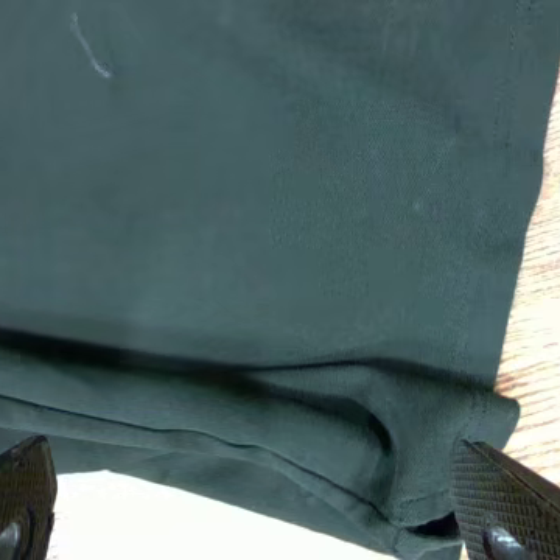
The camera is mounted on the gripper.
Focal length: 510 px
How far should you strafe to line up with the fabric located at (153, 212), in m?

Left by 0.050 meters

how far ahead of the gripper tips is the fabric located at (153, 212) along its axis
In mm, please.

Roughly 143 millimeters

